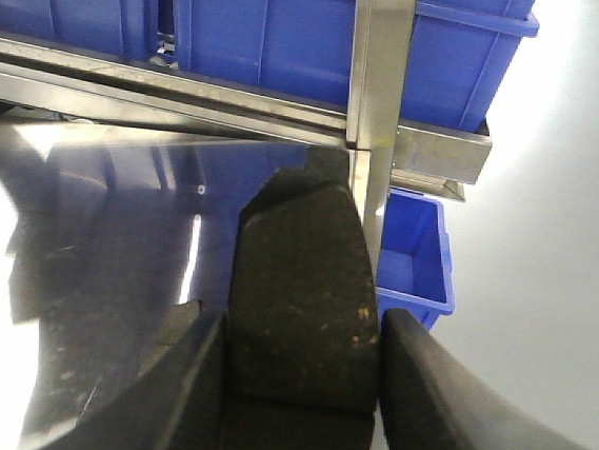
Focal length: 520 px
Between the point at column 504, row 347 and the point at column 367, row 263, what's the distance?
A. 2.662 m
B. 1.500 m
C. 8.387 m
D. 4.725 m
B.
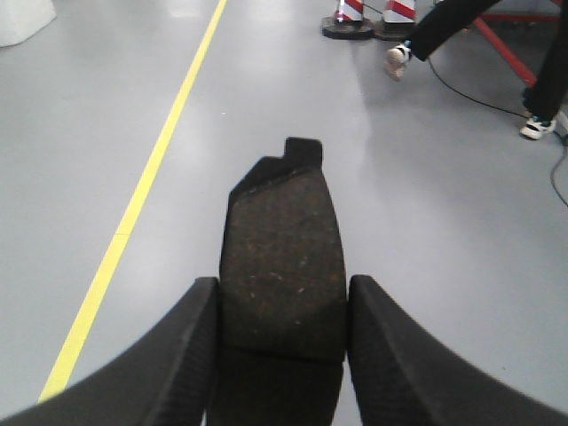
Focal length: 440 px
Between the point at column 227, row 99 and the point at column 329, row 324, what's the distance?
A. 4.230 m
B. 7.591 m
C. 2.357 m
C.
